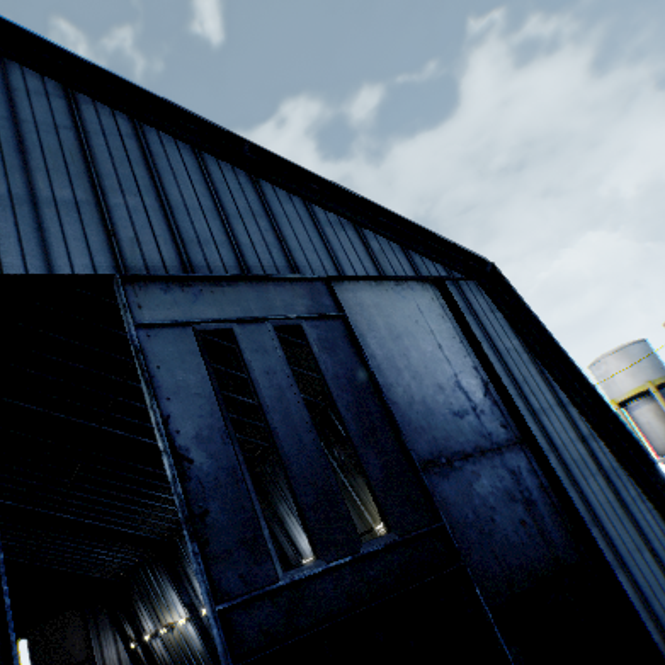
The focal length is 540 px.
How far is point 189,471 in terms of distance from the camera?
7.67 metres

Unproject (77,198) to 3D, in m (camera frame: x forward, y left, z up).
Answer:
(9.57, 4.68, 2.46)

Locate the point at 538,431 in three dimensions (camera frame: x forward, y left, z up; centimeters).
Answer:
(1316, -467, -230)

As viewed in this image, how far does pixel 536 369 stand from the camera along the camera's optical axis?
47.9 feet

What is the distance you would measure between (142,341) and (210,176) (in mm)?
5026

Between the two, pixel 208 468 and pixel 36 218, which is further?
pixel 36 218

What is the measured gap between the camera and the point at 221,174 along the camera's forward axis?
1221cm

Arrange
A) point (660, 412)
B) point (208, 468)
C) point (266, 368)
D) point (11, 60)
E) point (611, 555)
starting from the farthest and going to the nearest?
point (660, 412) > point (611, 555) > point (11, 60) > point (266, 368) > point (208, 468)

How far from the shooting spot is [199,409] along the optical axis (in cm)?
834

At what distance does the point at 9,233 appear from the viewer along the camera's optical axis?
8.38m

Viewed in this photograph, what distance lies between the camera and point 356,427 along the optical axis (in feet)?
32.6

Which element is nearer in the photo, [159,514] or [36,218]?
[36,218]

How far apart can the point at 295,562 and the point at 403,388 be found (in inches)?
683

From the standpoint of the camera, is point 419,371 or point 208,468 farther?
point 419,371

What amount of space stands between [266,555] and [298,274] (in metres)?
5.76

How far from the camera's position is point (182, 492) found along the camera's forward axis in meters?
7.44

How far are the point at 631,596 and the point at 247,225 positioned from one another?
11.0 metres

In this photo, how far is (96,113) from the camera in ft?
36.4

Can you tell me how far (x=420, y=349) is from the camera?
492 inches

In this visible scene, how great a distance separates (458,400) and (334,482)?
429 centimetres

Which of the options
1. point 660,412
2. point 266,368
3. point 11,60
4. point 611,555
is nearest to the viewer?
point 266,368

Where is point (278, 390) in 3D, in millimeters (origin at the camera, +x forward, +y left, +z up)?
(9415, 974, -1017)

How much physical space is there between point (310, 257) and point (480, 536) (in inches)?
260
